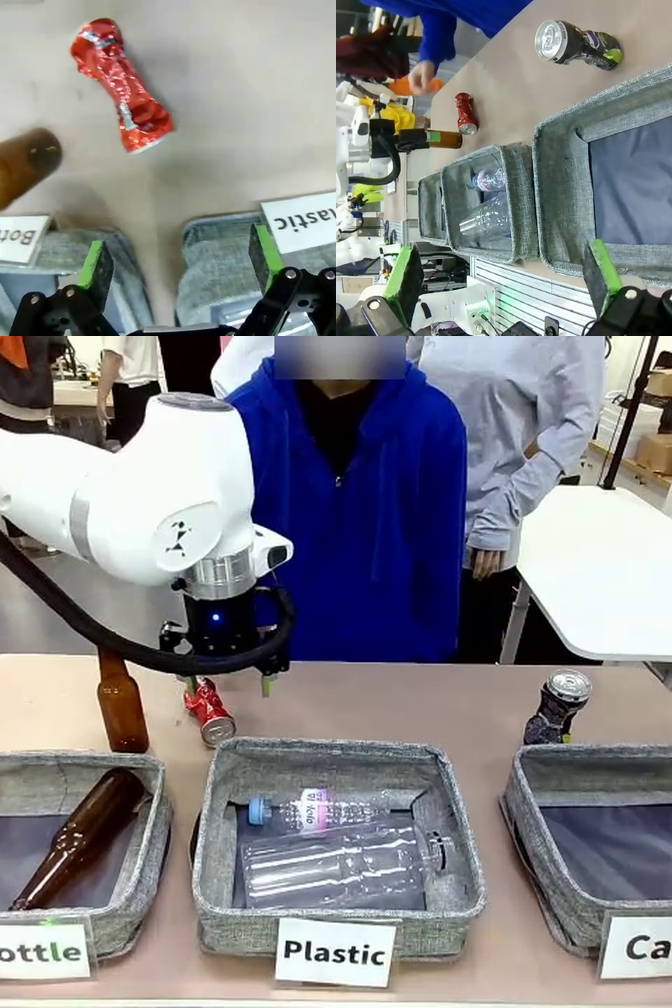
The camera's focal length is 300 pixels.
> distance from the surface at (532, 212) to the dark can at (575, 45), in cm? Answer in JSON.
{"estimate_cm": 29.4}
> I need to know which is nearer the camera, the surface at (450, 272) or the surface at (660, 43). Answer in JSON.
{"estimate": "surface at (660, 43)"}
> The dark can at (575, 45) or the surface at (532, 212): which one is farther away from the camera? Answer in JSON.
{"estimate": "surface at (532, 212)"}
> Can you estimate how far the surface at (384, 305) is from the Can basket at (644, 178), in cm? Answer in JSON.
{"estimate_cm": 36.6}
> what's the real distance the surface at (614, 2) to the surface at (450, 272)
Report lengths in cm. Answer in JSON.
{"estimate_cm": 261.2}
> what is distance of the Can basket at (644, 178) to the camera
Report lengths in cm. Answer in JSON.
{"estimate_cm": 37.7}
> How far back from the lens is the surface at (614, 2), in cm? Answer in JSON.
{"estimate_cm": 42.1}
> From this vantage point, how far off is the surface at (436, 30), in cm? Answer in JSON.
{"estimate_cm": 79.1}
